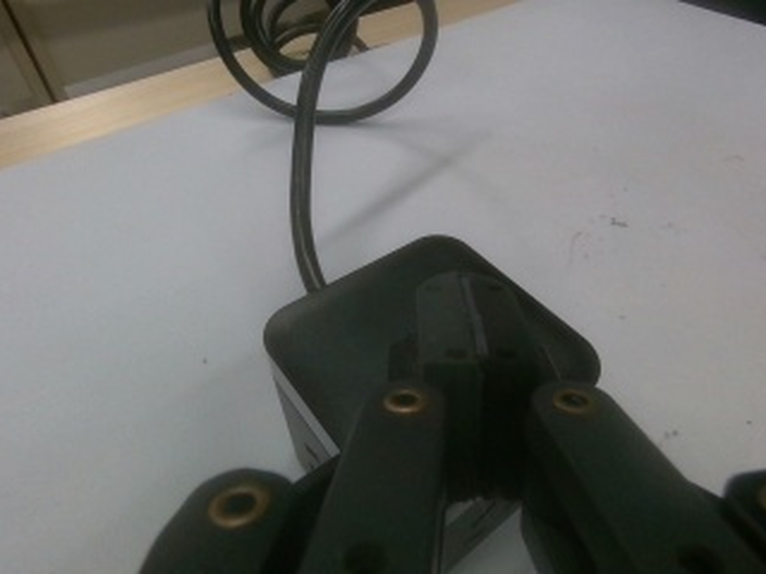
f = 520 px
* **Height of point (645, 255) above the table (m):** 0.000
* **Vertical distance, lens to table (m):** 0.150
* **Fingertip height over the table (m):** 0.064
